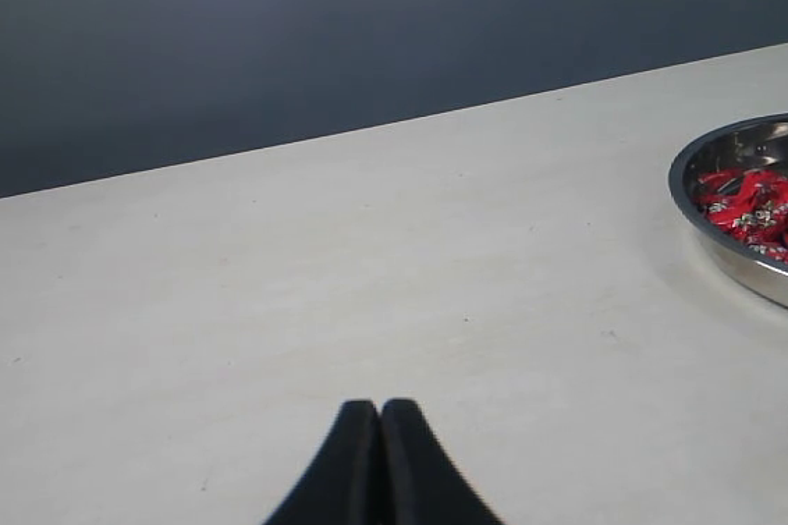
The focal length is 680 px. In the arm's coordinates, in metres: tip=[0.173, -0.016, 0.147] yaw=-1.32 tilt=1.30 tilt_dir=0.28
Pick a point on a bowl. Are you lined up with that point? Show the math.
Bowl: at (749, 265)
Going straight down, the gripper lands: below the image
Gap right in the image ≈ 0.202 m
Gap up in the image ≈ 0.243 m
Image right, in the arm's axes = (cos(yaw), sin(yaw)) = (cos(-1.32), sin(-1.32)) = (0.248, -0.969)
Image up, in the arm's axes = (-sin(yaw), cos(yaw)) = (0.969, 0.248)
Move = gap right · image right + gap up · image up = 0.202 · (0.248, -0.969) + 0.243 · (0.969, 0.248) = (0.286, -0.135) m
Target = tip + move = (0.173, -0.016) + (0.286, -0.135) = (0.459, -0.151) m
Length of the move = √(0.286² + (-0.135)²) = 0.316 m
Lined up (within 0.02 m)? 0.316 ≥ 0.02, so no
